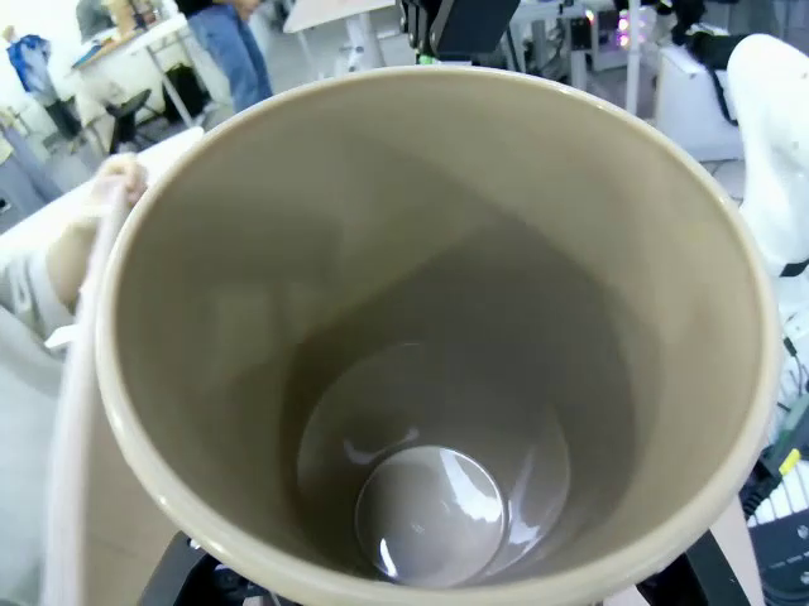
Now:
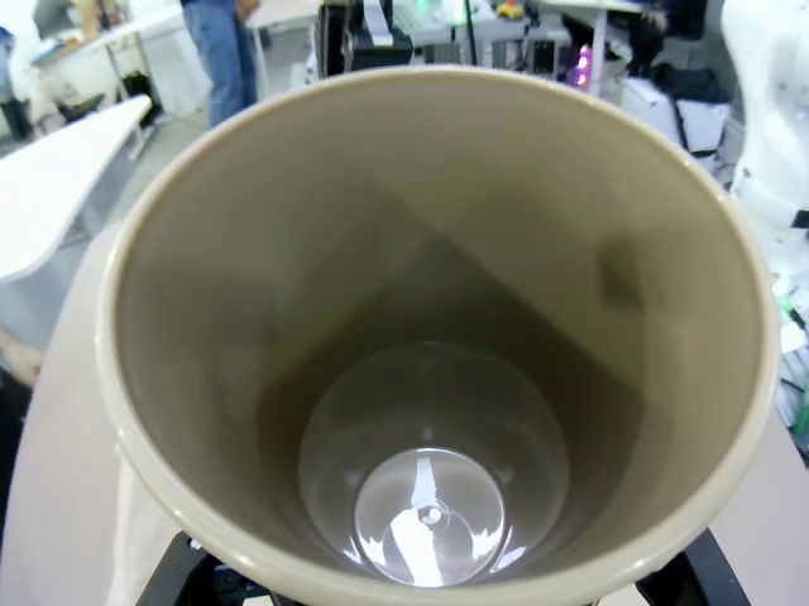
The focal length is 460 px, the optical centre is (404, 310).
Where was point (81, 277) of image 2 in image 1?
hidden
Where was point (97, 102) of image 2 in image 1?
[145, 98]
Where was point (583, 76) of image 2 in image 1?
[624, 38]
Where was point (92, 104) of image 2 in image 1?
[140, 100]
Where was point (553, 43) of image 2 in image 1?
[589, 18]
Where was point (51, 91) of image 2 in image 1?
[96, 93]
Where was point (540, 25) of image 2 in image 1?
[575, 4]
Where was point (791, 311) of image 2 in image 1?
[785, 339]
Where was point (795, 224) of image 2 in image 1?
[784, 274]
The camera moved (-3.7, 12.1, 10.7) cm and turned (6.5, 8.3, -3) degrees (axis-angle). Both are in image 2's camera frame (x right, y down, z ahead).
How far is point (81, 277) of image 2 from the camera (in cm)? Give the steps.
Same point in image 1: hidden, so can't triangulate
Depth by eye ≈ 42.6 cm
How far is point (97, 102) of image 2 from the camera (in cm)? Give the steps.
Same point in image 1: (145, 98)
Lens distortion: too large to triangulate
Depth by eye ≈ 257.8 cm
